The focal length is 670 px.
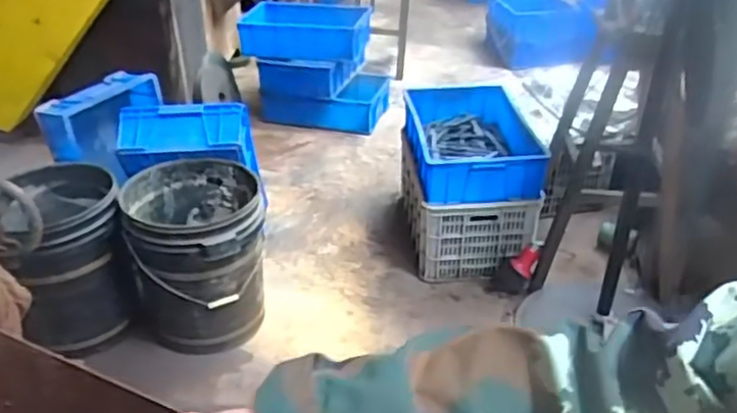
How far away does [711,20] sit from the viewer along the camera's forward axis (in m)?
1.58

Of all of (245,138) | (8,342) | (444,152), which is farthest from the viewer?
(444,152)

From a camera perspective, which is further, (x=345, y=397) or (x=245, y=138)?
(x=245, y=138)

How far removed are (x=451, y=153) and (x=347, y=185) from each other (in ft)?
1.94

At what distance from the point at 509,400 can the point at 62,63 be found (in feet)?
8.81

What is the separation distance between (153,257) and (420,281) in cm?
82.9

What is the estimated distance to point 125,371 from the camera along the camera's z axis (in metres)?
1.83

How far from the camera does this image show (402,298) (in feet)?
6.74

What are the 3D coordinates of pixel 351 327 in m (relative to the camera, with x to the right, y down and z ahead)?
(-0.049, 0.356, 1.970)

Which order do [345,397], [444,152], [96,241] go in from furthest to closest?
[444,152]
[96,241]
[345,397]

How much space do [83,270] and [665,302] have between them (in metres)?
1.62

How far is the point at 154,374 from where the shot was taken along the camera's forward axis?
1.86 m

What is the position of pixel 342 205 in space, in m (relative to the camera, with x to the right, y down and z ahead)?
(-0.099, -0.004, 2.559)

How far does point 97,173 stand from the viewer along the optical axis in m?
1.93

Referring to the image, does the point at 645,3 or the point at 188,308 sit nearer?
the point at 645,3

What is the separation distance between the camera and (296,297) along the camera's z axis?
7.060 feet

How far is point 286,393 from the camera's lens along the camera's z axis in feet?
1.14

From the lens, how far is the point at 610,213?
244.3 cm

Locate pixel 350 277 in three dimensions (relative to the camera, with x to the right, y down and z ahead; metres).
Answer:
(-0.057, 0.229, 2.153)

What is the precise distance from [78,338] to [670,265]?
1.61 metres

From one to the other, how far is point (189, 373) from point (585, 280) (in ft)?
4.06

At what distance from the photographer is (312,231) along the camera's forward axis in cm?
241.8

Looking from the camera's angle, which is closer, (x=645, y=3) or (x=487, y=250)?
(x=645, y=3)
